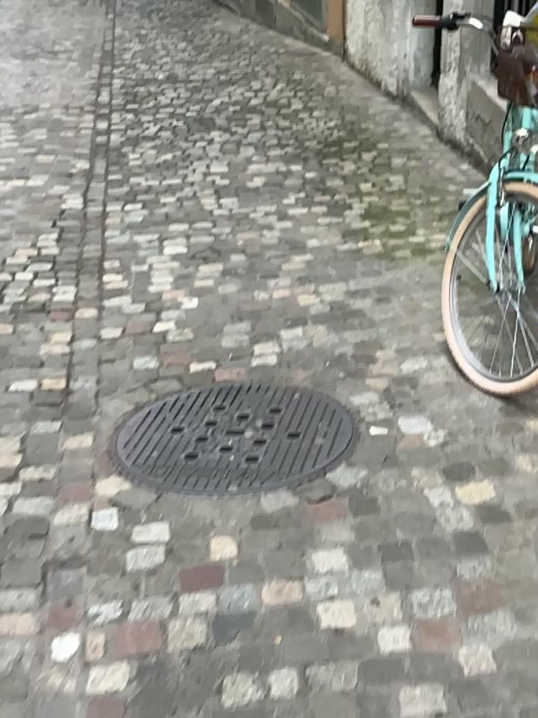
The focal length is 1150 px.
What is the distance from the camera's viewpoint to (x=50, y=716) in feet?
7.55

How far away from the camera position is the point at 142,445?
335 cm

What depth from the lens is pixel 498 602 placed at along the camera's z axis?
8.28 ft

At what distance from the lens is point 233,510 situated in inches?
117

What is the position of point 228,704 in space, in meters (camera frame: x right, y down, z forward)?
(-0.08, 0.67, 2.30)

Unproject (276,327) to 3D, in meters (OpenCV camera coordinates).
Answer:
(0.03, -0.11, 4.06)

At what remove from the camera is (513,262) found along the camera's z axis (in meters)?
4.25

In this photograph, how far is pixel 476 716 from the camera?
2224mm

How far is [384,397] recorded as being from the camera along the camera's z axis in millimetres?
3514

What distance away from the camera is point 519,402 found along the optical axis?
3385mm

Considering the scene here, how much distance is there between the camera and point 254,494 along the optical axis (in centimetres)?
305

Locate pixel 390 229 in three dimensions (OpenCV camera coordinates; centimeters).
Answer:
(51, -54, 483)
